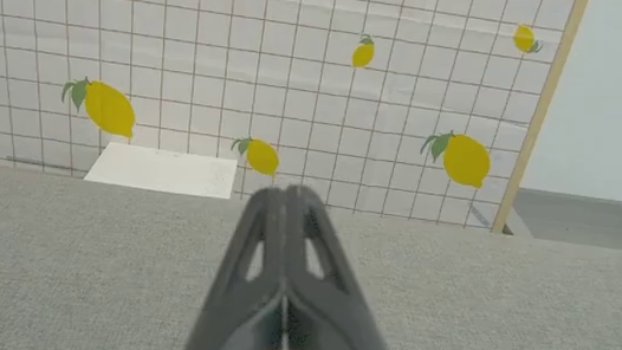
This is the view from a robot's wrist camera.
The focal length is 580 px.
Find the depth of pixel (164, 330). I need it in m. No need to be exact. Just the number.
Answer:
0.31
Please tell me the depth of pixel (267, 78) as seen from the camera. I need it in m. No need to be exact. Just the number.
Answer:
0.92
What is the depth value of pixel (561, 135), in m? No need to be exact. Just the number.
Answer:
1.19
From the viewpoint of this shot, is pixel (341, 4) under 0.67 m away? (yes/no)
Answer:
No.
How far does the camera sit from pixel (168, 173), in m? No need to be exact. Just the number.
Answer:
0.91
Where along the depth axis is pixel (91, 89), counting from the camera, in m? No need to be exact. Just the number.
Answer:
0.92
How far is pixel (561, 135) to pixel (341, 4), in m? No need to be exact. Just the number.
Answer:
0.58
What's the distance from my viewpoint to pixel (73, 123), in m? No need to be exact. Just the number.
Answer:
0.95
